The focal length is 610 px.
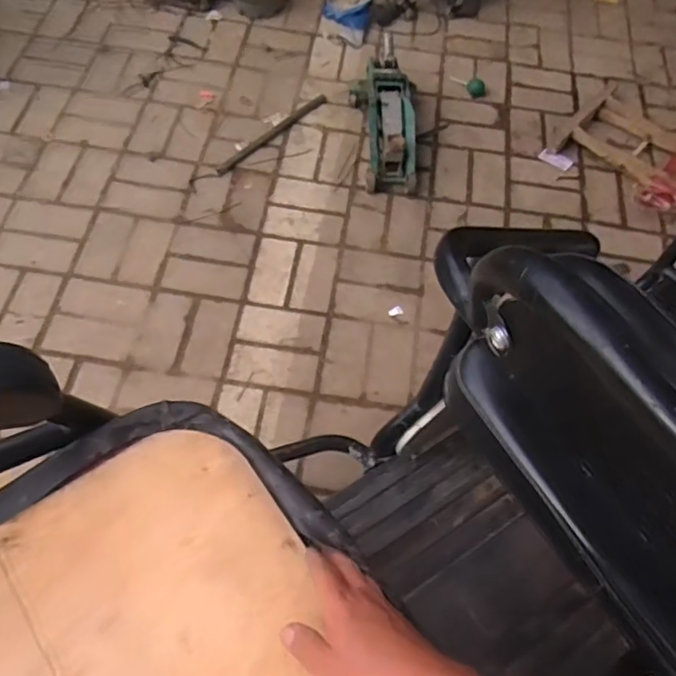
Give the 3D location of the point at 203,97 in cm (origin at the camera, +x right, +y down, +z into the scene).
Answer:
(-36.6, -65.4, 166.7)

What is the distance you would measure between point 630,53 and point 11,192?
180.5cm

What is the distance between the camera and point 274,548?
0.531 m

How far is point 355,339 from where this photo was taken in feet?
4.415

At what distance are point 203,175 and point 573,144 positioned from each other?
978 millimetres

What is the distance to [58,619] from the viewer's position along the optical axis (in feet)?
1.605

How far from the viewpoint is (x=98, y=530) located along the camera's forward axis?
52.2cm

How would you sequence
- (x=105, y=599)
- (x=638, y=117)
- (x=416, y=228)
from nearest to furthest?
(x=105, y=599) → (x=416, y=228) → (x=638, y=117)

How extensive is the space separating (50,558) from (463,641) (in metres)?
0.631

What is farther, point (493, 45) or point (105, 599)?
point (493, 45)

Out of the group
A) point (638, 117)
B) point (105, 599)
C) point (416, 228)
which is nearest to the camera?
point (105, 599)

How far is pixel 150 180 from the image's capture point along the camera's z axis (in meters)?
1.504

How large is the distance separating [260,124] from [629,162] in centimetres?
97.7

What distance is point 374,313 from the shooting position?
1371mm

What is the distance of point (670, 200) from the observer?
1.533 m

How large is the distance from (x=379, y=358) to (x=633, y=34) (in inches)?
55.83

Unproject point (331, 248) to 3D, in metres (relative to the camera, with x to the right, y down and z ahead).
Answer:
(-0.016, -0.213, 1.451)

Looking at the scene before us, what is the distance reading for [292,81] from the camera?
5.643 ft

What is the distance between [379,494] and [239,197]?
2.802 ft

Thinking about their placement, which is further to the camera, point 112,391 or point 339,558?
point 112,391

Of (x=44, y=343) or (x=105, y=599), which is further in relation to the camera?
(x=44, y=343)

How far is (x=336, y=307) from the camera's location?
1386mm

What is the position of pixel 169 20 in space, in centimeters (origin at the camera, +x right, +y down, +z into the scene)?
(-50.0, -94.0, 181.5)
